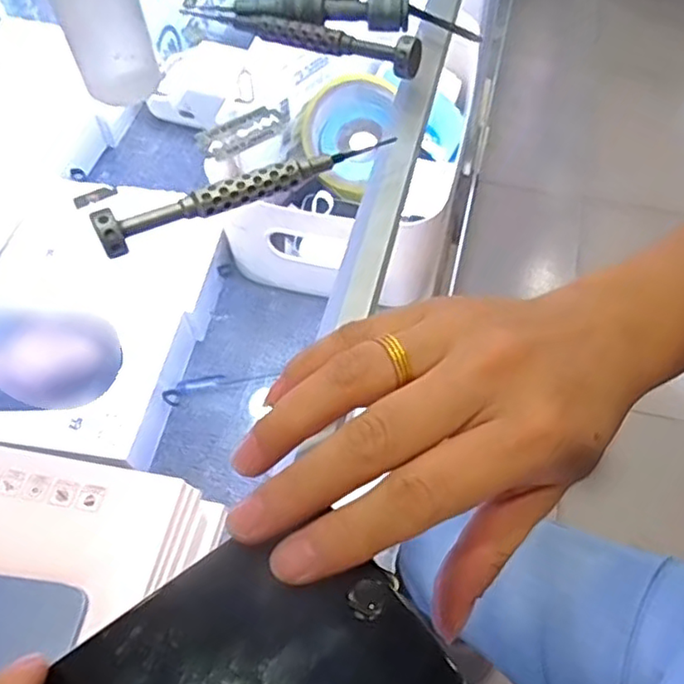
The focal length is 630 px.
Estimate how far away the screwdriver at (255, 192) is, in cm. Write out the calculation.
Edge pixels: (97, 238), (396, 137)
True span across the line of sight: about 12.7 cm
Span in pixels = sqrt((396 - 97)^2 + (238 - 137)^2) = 316 px
Depth = focal length * true span / span in pixels = 630 * 12.7 / 316 = 25.3 cm
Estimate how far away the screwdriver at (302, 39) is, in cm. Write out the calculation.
Edge pixels: (183, 12), (422, 46)
True span across the line of sight: about 11.8 cm
Span in pixels = sqrt((422 - 183)^2 + (46 - 12)^2) = 241 px
Depth = focal length * true span / span in pixels = 630 * 11.8 / 241 = 30.8 cm
